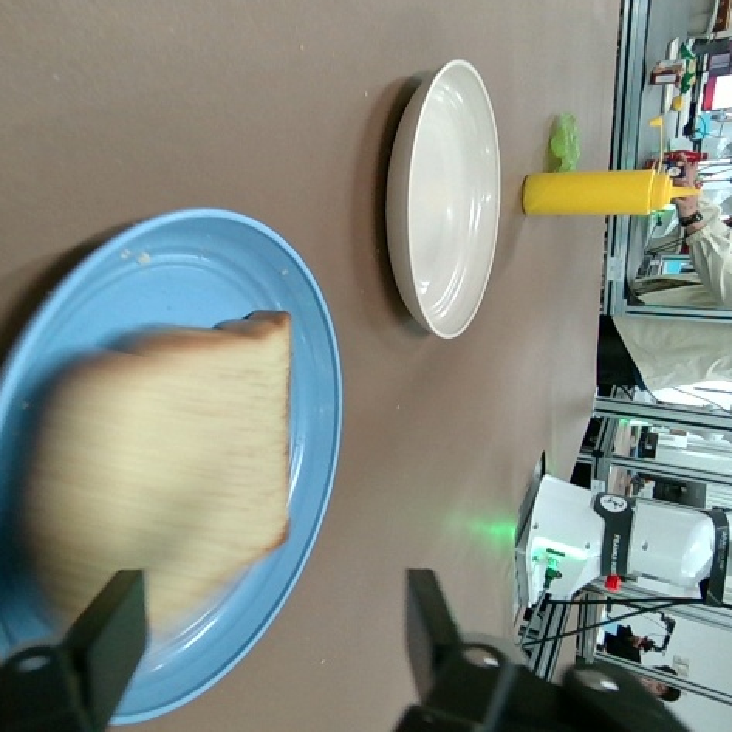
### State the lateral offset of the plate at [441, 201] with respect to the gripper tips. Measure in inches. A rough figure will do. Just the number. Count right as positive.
+4

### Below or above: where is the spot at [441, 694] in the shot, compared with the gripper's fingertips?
below

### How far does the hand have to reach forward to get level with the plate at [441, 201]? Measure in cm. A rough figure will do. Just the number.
32

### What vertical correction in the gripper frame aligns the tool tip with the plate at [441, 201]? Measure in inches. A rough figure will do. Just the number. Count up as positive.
+6

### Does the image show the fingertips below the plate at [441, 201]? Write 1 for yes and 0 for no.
1

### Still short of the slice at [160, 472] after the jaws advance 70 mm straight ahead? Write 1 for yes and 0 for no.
0

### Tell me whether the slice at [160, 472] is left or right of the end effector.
left

